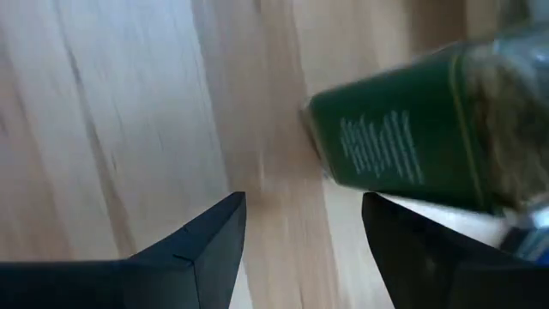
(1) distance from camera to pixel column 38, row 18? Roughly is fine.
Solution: around 9 cm
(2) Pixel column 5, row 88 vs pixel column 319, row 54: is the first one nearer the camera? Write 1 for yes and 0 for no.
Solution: 1
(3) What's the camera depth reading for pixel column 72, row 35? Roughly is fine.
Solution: around 9 cm
